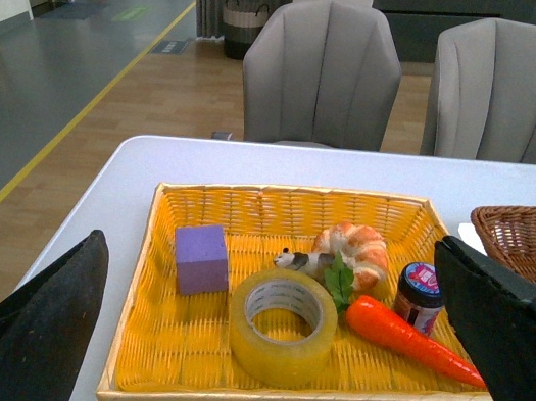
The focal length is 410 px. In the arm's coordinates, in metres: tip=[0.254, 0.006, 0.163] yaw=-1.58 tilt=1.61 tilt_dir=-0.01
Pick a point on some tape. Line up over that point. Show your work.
Tape: at (283, 326)
Going straight down, the gripper lands: below the picture
Gap right in the picture ≈ 0.060 m
Gap up in the picture ≈ 0.241 m
Picture right, in the arm's axes = (cos(yaw), sin(yaw)) = (cos(-1.58), sin(-1.58)) = (-0.009, -1.000)
Picture up, in the arm's axes = (-sin(yaw), cos(yaw)) = (1.000, -0.009)
Move = gap right × picture right + gap up × picture up = 0.060 × (-0.009, -1.000) + 0.241 × (1.000, -0.009) = (0.240, -0.062) m
New position = tip + move = (0.254, 0.006) + (0.240, -0.062) = (0.494, -0.056) m
Distance to move = √(0.240² + (-0.062)²) = 0.248 m
Lined up before moving (within 0.02 m)? 0.248 ≥ 0.02, so no
